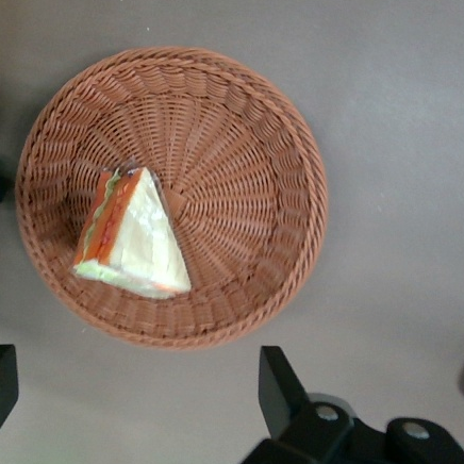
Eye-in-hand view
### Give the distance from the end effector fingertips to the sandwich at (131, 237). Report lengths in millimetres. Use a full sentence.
The gap between the jaw tips and the sandwich at (131, 237) is about 186 millimetres.

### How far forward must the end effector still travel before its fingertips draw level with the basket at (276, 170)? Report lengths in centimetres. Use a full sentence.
The remaining forward travel before the fingers are even with the basket at (276, 170) is 25.4 centimetres.

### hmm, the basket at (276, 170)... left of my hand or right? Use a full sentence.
Relative to the gripper, the basket at (276, 170) is on the right.

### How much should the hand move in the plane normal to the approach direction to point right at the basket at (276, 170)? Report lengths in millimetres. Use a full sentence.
To center the basket at (276, 170) on the tool axis, the gripper moves 116 millimetres to the right and 59 millimetres up.

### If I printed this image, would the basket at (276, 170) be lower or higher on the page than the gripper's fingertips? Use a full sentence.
The basket at (276, 170) is higher in the image.

